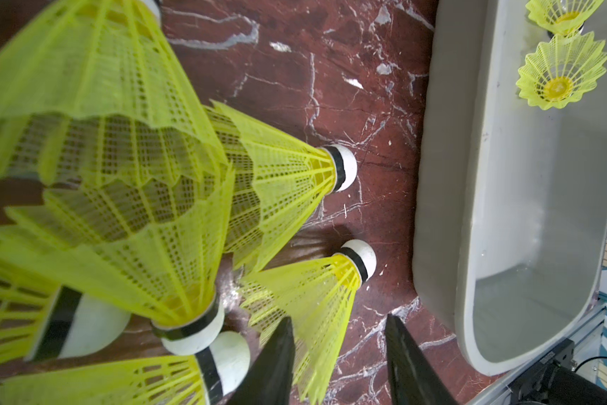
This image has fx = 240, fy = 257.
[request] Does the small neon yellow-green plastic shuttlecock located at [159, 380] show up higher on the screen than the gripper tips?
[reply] No.
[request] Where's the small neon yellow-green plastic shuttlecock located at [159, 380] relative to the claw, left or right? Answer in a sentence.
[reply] I'd say left.
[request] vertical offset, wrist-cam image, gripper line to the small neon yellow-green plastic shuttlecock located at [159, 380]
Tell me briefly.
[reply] Should be 2.1 cm down.
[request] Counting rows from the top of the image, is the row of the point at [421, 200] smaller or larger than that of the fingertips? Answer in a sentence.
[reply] The row number is smaller for the point at [421, 200].
